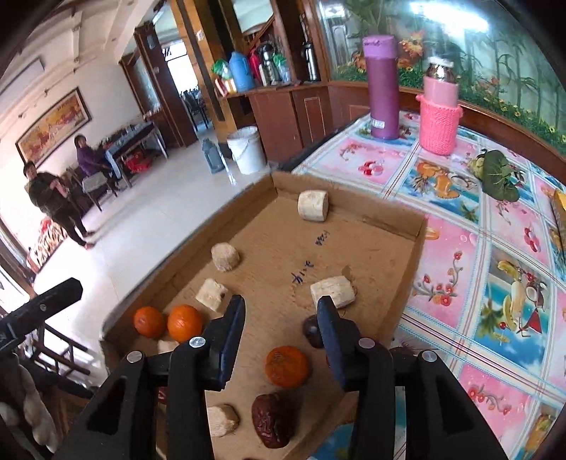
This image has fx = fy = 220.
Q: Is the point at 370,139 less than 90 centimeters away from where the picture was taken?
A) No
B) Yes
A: B)
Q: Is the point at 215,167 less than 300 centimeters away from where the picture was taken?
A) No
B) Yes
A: B)
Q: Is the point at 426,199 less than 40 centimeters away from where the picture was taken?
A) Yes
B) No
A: A)
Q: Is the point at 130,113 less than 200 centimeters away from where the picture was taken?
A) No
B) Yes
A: A)
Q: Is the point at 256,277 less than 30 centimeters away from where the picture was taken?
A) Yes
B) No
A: A)
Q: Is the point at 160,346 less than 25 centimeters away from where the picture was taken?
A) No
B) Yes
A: B)
